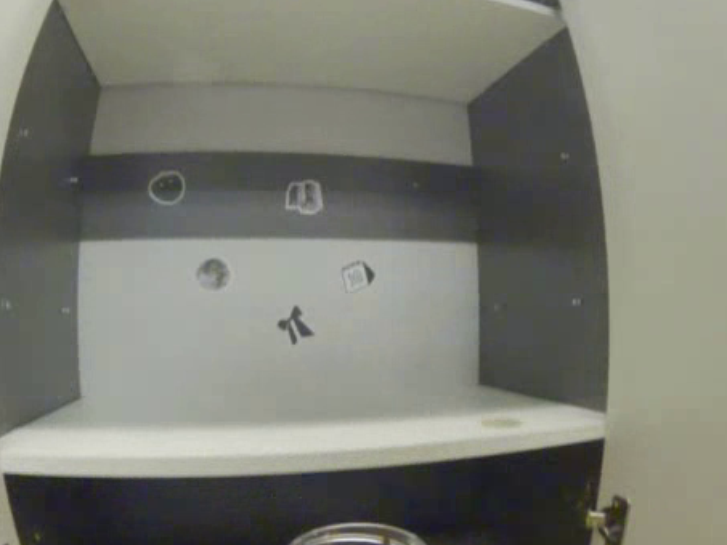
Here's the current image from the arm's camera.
How far off is the spot at pixel (711, 111) from whoever took this picture? I need it in inches. Number only.
12
What's the depth to the spot at pixel (525, 348)? I need it in inches. Number only.
23
Tell me how far it is between the spot at pixel (222, 10) and the spot at pixel (536, 18). I need it in inches. Number only.
13
how far is the spot at pixel (4, 507) from the spot at pixel (525, 348) in real life
I need it in inches. Number only.
22
Of the spot at pixel (222, 10) and the spot at pixel (4, 507), which lies nearer to the camera?
spot at pixel (4, 507)
